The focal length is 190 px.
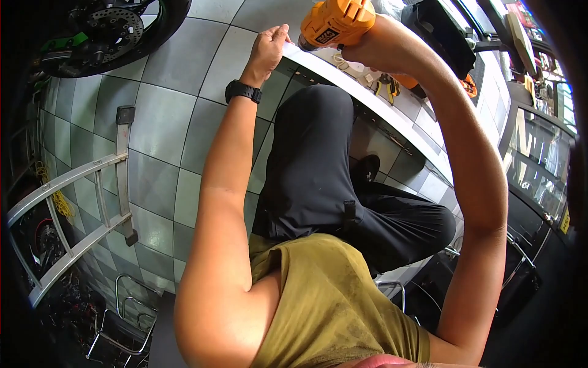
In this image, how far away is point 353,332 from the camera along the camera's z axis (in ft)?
0.473

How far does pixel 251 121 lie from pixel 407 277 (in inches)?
79.66

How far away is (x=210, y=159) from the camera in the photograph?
0.307m

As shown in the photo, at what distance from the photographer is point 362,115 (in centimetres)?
70.1

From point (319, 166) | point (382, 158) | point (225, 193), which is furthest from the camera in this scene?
point (382, 158)

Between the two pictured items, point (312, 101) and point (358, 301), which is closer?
point (358, 301)

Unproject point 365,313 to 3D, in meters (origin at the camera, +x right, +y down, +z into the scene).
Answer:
(0.089, 0.167, 0.184)

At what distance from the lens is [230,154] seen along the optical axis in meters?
0.309

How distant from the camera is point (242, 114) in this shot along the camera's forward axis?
312mm

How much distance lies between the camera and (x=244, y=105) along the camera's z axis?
31.0 centimetres

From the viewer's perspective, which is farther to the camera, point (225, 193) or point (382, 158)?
point (382, 158)

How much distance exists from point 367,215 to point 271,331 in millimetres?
345

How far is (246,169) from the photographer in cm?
34.2

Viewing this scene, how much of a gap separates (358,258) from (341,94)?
0.338 meters

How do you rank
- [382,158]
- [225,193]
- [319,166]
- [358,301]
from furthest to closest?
1. [382,158]
2. [319,166]
3. [225,193]
4. [358,301]

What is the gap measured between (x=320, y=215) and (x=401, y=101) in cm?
66.2

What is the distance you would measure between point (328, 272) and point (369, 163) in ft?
2.080

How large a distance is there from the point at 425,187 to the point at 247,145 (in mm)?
1081

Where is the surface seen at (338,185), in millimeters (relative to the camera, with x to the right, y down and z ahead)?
(89, 5, 376)

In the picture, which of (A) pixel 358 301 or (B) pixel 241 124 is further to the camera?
(B) pixel 241 124

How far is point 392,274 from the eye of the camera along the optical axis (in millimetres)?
1415

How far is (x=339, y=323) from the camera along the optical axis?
154mm

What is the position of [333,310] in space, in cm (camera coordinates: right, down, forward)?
(4.3, 14.2, 17.0)
